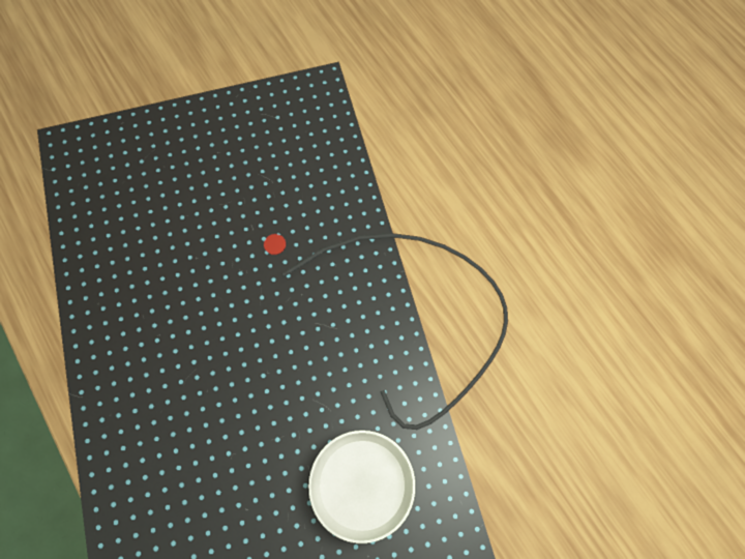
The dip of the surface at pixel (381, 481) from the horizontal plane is 0 deg.
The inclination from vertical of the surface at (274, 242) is 90 deg.
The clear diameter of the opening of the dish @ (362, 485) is 80 millimeters.
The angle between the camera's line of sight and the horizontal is 72 deg.
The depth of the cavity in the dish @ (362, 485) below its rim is 24 millimeters.
